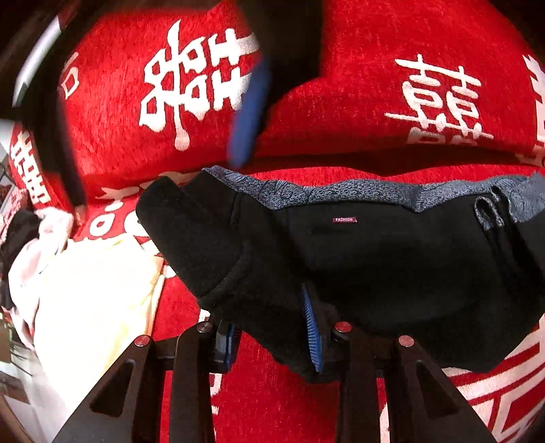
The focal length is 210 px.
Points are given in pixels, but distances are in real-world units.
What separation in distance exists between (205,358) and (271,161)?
25.8 centimetres

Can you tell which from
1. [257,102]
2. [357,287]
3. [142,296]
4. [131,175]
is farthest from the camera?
[131,175]

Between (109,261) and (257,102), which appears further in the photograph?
(109,261)

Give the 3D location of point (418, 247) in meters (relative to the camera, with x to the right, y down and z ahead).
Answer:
(0.132, 0.015, 0.158)

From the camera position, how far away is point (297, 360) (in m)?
0.090

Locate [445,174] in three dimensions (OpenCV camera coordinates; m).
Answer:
(0.268, -0.089, 0.237)

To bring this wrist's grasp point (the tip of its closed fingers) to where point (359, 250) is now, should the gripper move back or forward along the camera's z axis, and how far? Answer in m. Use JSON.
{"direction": "forward", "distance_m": 0.042}

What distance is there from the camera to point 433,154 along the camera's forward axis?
227 millimetres

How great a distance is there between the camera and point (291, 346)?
0.091m

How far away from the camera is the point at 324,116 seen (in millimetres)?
218

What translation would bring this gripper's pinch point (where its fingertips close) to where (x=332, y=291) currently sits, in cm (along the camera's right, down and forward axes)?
(4.9, 1.5, 3.4)

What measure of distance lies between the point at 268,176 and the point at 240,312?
8.99 inches

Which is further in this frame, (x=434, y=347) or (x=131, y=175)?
(x=131, y=175)

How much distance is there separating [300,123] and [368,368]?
0.248m

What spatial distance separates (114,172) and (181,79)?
0.216 meters

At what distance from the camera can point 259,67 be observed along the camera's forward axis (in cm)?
9.4

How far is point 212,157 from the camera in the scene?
0.271 meters

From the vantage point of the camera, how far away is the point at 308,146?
0.249 meters

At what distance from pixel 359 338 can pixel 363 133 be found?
0.777 feet

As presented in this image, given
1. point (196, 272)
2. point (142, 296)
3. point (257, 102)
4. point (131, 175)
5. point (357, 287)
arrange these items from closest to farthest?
1. point (196, 272)
2. point (257, 102)
3. point (357, 287)
4. point (142, 296)
5. point (131, 175)

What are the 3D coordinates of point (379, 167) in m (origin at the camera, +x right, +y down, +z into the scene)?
(0.154, -0.093, 0.267)

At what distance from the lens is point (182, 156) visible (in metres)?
0.270

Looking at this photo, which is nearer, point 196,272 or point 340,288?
point 196,272

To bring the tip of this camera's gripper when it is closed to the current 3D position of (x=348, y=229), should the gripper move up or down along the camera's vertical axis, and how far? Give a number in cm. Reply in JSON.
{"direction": "up", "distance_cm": 3.7}

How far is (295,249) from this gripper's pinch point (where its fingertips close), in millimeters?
61

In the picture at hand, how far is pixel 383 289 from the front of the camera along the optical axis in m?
0.152

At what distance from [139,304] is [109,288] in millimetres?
91
